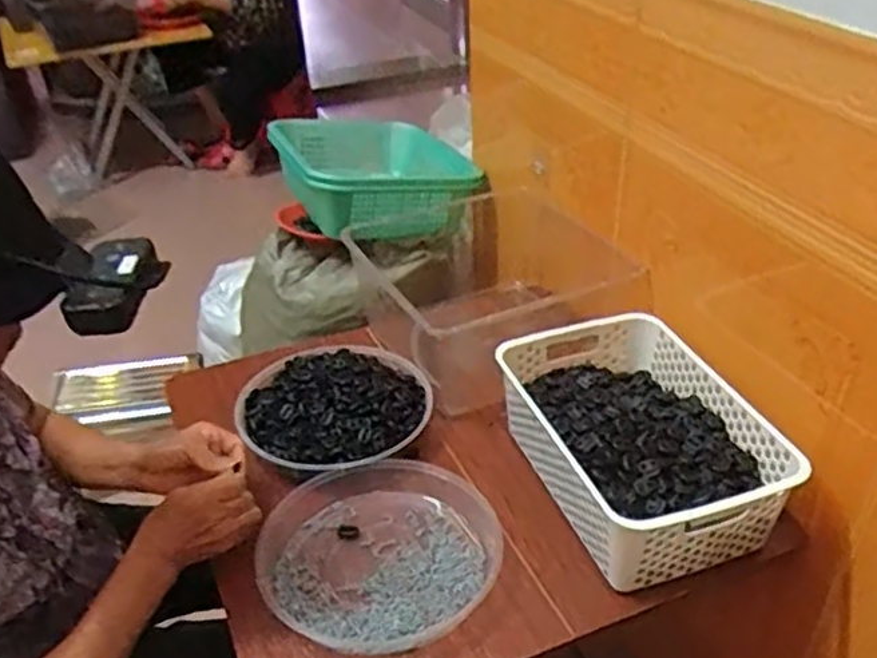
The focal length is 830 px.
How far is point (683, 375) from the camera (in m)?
0.824
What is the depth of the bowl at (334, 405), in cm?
97.0
